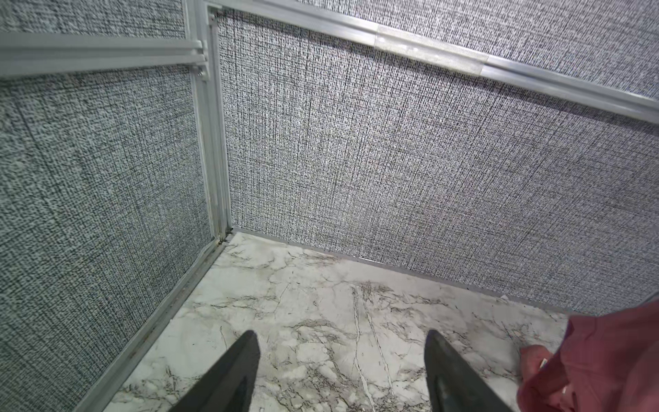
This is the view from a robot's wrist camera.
> Find the distance between the spot at column 235, row 134 and the camera. Round it.
About 54 cm from the camera.
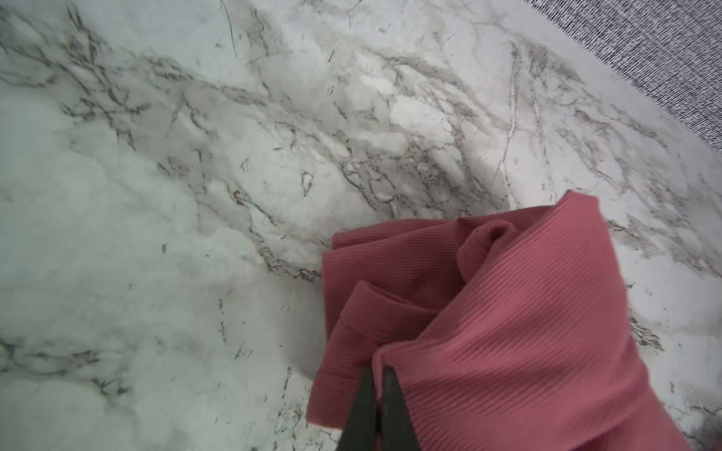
> Find the distance between the spot at column 292, row 242 and the camera. Round it.
About 16 cm from the camera.
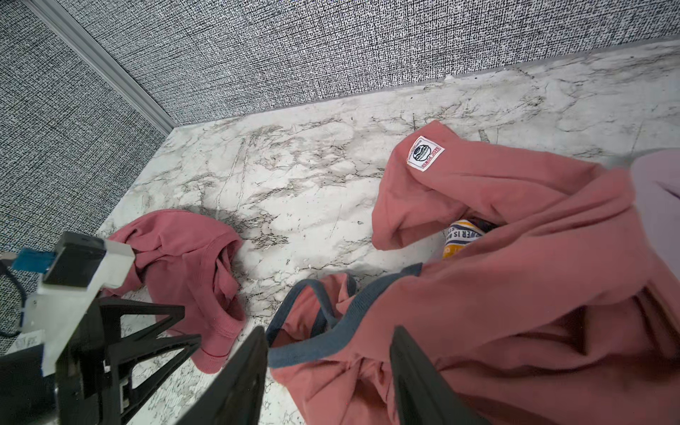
> Find the distance between the spot at column 448, row 338 and the camera. Round it.
About 13 cm from the camera.
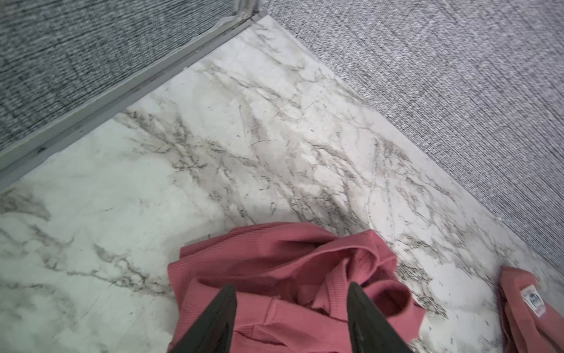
> Find the distance between the spot at column 301, row 102 and the camera. Round it.
About 36 cm from the camera.
